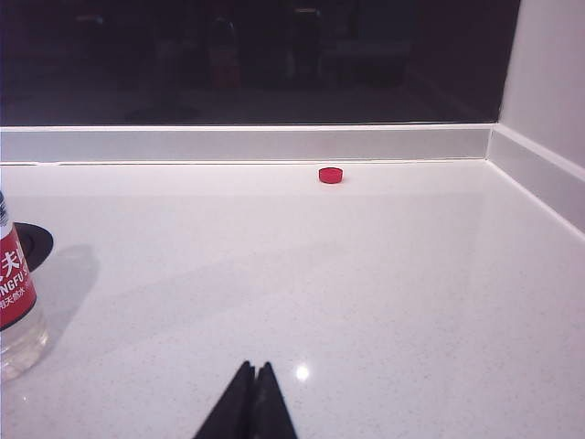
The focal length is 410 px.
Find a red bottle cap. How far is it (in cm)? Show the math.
Pixel: (330, 176)
Edge pixels: (319, 175), (342, 175)
Span in the image = 342 - 319 = 23 px
Real span ~ 3.2 cm
Distance from the camera = focal length * real span / span in the image = 410 * 3.2 / 23 = 57.0 cm
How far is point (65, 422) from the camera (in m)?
0.225
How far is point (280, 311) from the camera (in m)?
0.313
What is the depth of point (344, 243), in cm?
41.0
